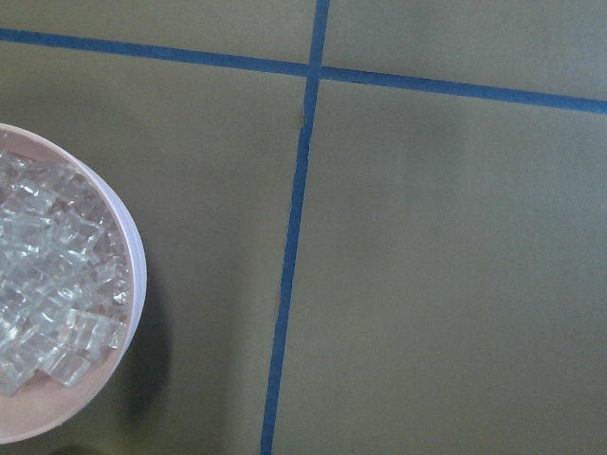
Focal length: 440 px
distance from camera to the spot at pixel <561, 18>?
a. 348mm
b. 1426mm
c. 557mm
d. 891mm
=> a. 348mm
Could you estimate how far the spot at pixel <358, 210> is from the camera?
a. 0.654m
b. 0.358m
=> b. 0.358m
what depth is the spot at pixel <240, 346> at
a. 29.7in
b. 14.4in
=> b. 14.4in
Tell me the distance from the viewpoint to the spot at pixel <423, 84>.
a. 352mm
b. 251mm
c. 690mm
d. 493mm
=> a. 352mm
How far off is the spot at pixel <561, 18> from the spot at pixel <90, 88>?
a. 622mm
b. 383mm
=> b. 383mm
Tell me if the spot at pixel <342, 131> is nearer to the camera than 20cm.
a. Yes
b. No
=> b. No
